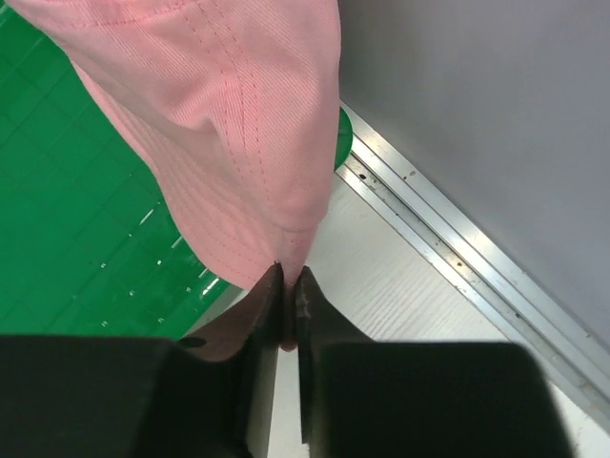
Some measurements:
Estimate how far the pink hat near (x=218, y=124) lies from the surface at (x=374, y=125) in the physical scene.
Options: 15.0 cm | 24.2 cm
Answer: 15.0 cm
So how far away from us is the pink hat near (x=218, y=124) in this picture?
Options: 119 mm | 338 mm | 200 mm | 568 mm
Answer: 119 mm
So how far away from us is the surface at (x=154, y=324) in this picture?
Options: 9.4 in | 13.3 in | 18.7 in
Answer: 9.4 in
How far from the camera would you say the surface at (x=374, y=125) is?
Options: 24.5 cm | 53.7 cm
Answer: 24.5 cm
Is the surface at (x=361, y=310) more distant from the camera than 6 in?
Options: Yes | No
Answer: Yes
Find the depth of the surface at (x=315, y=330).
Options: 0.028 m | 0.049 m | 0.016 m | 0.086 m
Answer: 0.086 m
